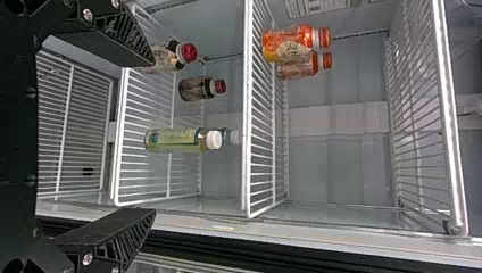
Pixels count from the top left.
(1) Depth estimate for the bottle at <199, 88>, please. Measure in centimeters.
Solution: 66.8
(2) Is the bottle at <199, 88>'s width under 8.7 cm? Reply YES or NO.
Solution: YES
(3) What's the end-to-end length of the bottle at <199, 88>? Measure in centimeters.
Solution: 13.1
